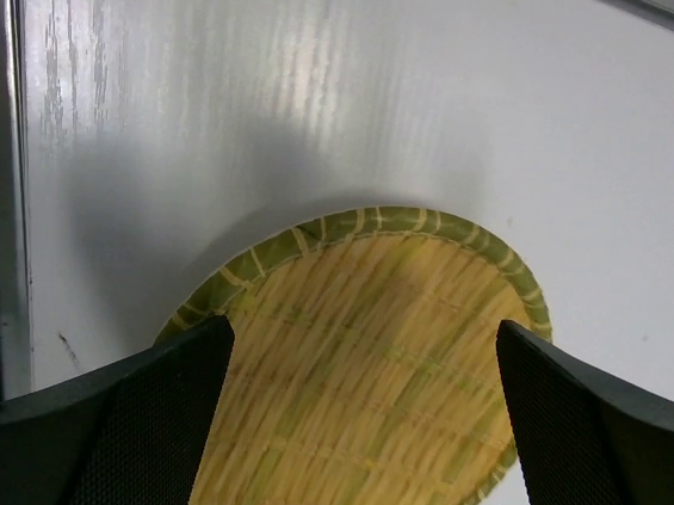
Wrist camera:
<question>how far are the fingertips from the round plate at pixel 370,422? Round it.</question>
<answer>roughly 7 centimeters</answer>
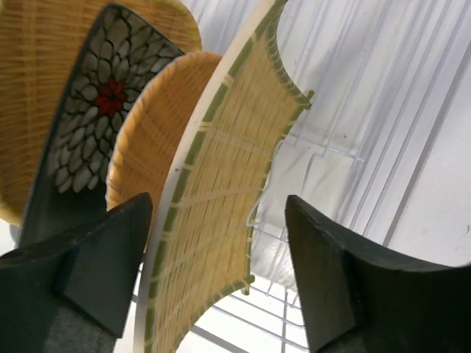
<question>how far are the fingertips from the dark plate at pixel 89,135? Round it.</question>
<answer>roughly 11 centimeters</answer>
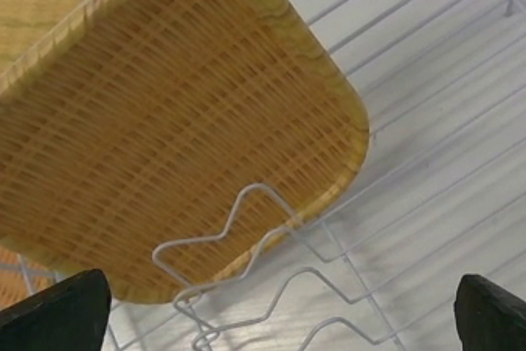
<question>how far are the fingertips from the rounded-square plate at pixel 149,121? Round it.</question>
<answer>roughly 18 centimeters</answer>
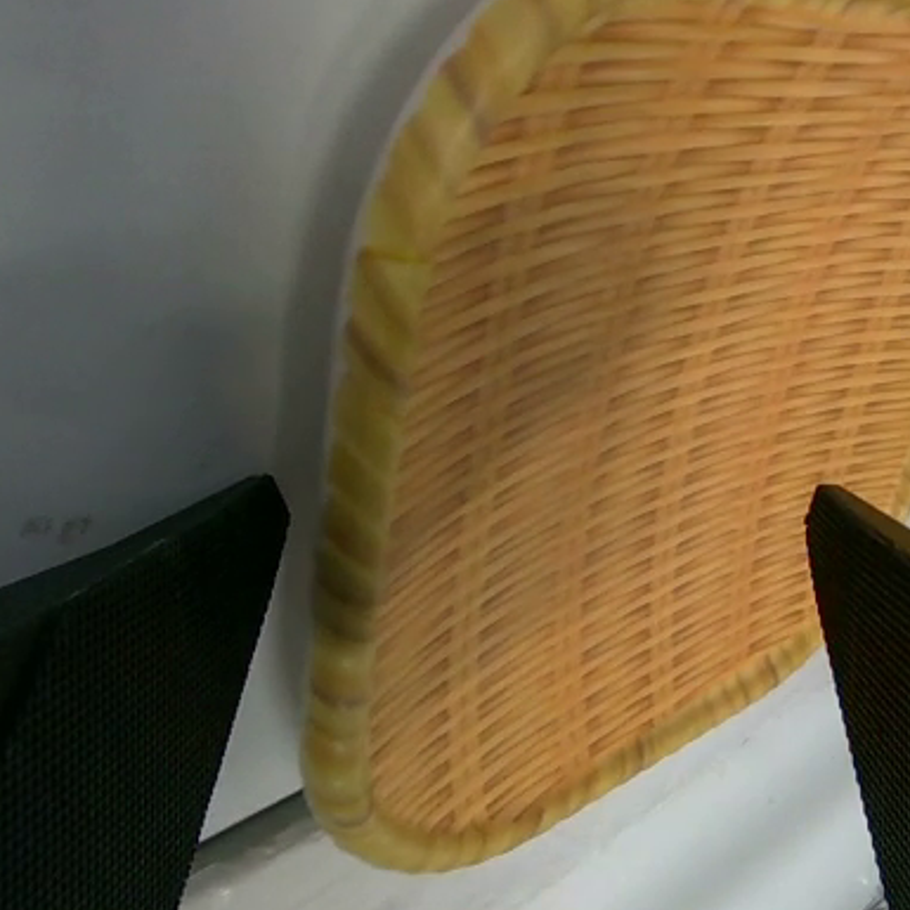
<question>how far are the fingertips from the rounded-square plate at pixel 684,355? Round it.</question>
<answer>roughly 5 centimeters</answer>
